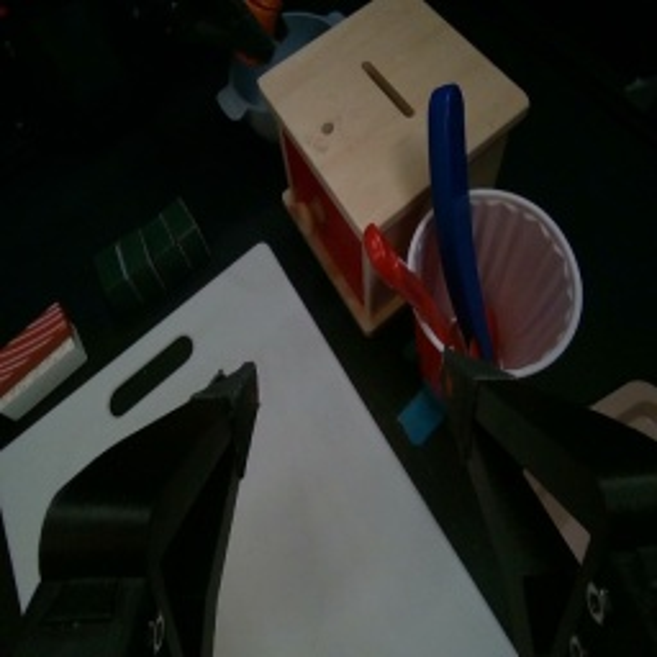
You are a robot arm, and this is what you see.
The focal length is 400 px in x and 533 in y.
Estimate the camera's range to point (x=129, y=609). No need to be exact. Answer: About 7 cm.
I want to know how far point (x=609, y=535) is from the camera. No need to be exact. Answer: About 7 cm.
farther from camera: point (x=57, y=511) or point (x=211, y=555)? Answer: Point (x=211, y=555).
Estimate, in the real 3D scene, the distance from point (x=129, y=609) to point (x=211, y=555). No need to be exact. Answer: About 4 cm.
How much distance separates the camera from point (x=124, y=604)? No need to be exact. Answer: About 7 cm.
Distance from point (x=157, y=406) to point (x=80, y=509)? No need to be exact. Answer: About 30 cm.
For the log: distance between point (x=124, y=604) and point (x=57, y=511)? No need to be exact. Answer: About 2 cm.
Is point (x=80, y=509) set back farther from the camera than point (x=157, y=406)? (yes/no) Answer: No.
